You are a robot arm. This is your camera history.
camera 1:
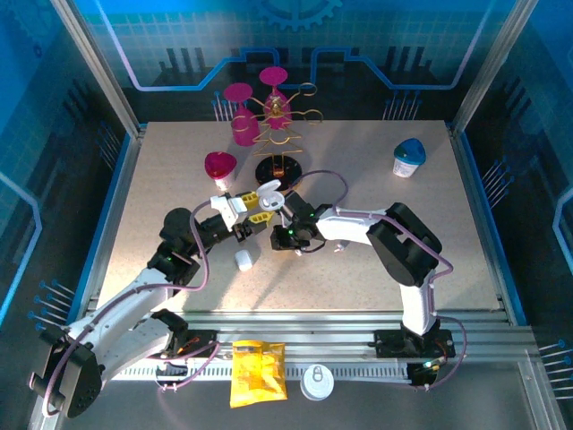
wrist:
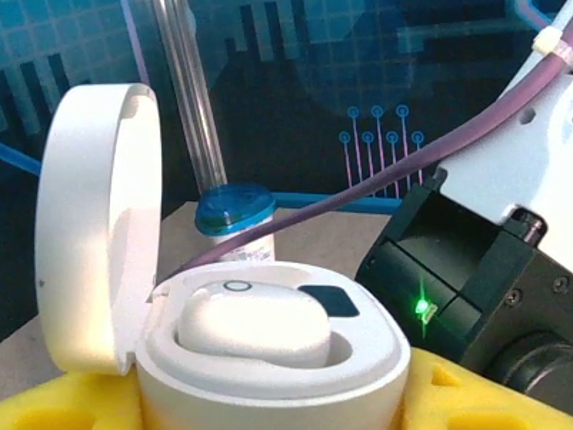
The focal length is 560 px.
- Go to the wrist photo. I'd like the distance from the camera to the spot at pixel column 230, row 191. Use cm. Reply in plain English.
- The depth is 66.5 cm.
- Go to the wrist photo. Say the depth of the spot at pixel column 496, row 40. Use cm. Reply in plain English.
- Its depth is about 67.6 cm.
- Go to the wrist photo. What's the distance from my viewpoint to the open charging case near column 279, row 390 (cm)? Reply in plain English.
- Roughly 6.5 cm.
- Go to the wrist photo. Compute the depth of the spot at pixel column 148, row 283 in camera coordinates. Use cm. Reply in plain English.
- About 9.4 cm.
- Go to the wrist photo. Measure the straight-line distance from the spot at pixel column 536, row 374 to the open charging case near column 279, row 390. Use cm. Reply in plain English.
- I'd say 12.2 cm.
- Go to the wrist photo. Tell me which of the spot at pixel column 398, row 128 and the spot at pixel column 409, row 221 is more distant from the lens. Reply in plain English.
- The spot at pixel column 398, row 128 is the farther one.
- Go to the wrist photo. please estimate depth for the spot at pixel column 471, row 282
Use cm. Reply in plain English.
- Around 17.5 cm.
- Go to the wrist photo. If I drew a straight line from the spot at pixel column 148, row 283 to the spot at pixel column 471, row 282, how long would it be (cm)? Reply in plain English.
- roughly 11.4 cm
